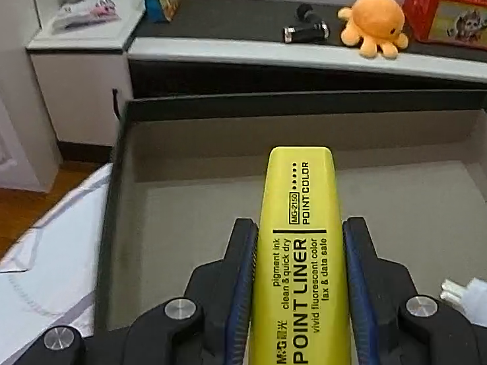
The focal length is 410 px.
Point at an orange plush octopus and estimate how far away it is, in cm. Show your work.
Position in the image: (375, 22)
Endpoints: (342, 29), (405, 23)
Apparent size = √((405 − 342)² + (29 − 23)²) = 63 px
Actual size ≈ 17.0 cm
Distance = focal length × actual size / apparent size = 410 × 17.0 / 63 = 110.6 cm
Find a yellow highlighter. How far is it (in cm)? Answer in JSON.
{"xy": [300, 286], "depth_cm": 9.5}
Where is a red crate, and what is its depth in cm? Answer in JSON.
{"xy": [460, 12], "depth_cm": 109.0}
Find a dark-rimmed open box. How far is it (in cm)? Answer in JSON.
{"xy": [305, 105], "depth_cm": 28.1}
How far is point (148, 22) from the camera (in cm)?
108.1
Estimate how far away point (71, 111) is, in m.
1.063
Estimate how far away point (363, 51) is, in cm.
104.1
